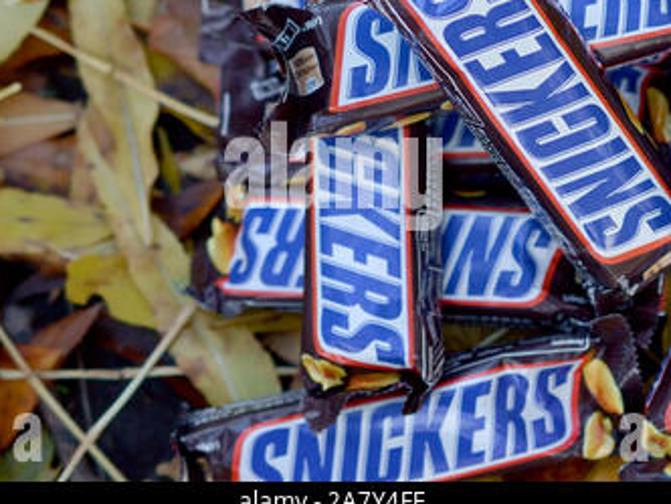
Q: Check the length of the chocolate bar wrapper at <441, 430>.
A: 4.5 inches
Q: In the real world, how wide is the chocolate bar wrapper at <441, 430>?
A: 1.2 inches
